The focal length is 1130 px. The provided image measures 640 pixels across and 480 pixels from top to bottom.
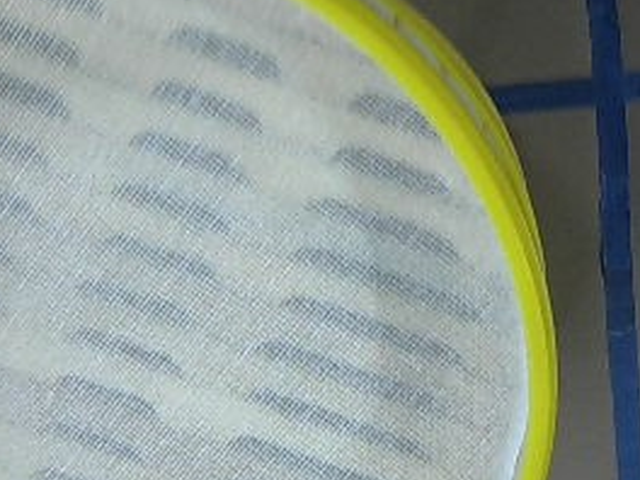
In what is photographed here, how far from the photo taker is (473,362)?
0.955ft

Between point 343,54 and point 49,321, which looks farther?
point 49,321

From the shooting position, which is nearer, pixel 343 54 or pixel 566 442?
pixel 343 54

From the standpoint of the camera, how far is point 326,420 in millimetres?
305

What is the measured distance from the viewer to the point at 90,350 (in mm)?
308

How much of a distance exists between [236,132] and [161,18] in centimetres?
3.4

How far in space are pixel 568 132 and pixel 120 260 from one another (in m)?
0.154

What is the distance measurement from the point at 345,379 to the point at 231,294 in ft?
0.123

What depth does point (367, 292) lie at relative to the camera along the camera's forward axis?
11.61 inches

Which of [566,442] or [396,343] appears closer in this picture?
[396,343]

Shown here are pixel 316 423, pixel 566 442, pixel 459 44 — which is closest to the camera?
pixel 316 423

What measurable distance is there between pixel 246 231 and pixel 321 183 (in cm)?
2.4

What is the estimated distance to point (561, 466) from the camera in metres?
0.394

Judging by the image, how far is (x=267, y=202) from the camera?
293mm

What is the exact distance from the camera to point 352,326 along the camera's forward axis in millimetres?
298

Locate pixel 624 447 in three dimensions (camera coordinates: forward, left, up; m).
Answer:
(0.390, -0.106, -0.073)

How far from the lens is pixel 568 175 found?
1.212 ft

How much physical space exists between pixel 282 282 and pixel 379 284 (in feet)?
0.083

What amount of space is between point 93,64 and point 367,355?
0.102m

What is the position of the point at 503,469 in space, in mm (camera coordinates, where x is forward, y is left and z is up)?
(288, -47, -59)

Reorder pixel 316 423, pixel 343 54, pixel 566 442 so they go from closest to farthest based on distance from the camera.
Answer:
1. pixel 343 54
2. pixel 316 423
3. pixel 566 442

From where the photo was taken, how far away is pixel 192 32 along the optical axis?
0.283 m

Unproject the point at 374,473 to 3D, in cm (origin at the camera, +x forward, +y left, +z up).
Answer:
(30.6, -1.5, -6.3)
